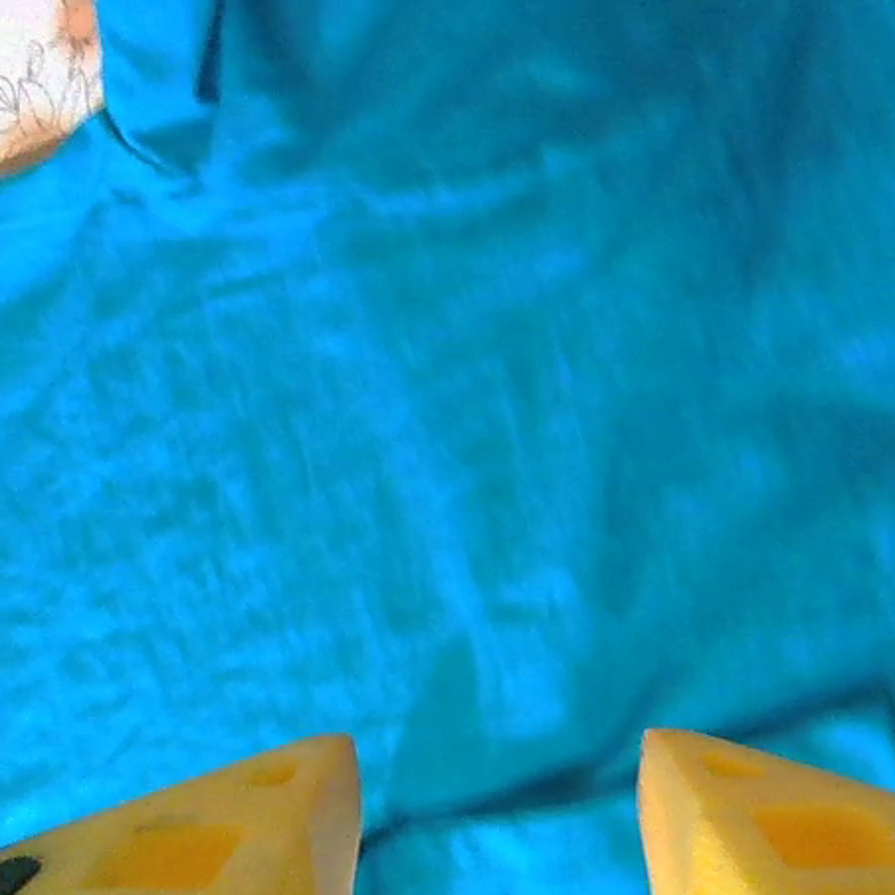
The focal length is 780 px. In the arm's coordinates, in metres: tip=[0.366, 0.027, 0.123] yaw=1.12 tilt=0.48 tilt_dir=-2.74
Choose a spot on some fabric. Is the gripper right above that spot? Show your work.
Fabric: at (448, 438)
Spot straight below the gripper: (652, 567)
Offset right in the picture ≈ -0.053 m
Offset up in the picture ≈ 0.032 m
Picture right, in the arm's axes = (cos(yaw), sin(yaw)) = (cos(1.12), sin(1.12)) = (0.436, 0.900)
Picture up, in the arm's axes = (-sin(yaw), cos(yaw)) = (-0.900, 0.436)
Move = offset right · picture right + offset up · picture up = -0.053 · (0.436, 0.900) + 0.032 · (-0.900, 0.436) = (-0.052, -0.034) m
New position = tip + move = (0.366, 0.027) + (-0.052, -0.034) = (0.314, -0.007) m
Distance to move = √((-0.052)² + (-0.034)²) = 0.062 m
Lined up (within 0.02 m)? 0.062 ≥ 0.02, so no
